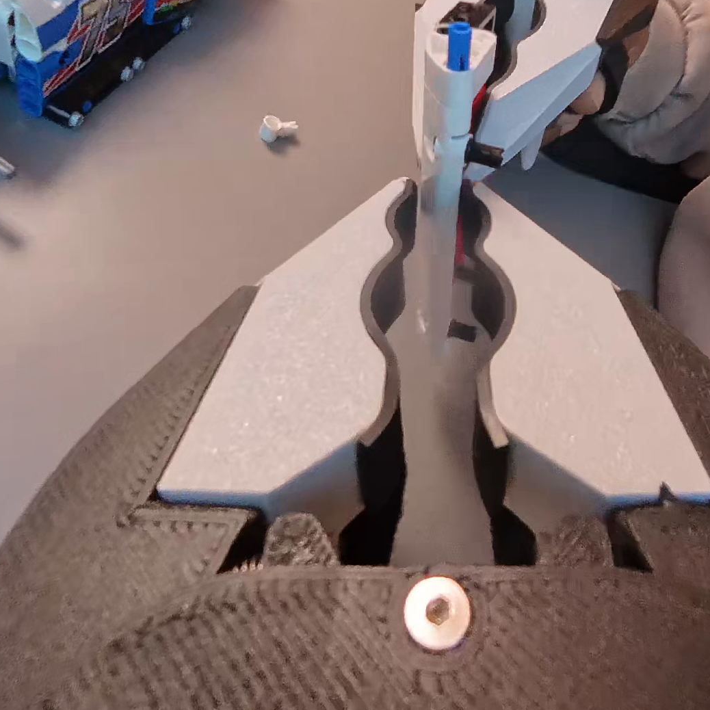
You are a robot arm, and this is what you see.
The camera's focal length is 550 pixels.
(1) Of the point at (2, 488) and the point at (637, 35), which sits deeper in the scene?
Solution: the point at (637, 35)
(2) From this vantage point, how far off is the point at (243, 152)? Measure in cm.
Solution: around 22.1 cm
(3) How far away does the point at (327, 113) sit from the point where this was shot? Measure in cm.
Solution: around 24.9 cm
(4) What's nearer the camera in this picture, the point at (178, 544) or the point at (703, 101)?
Solution: the point at (178, 544)
(5) What's the z-distance of the point at (617, 308) from the camera? Measure in cm.
Solution: around 8.6 cm
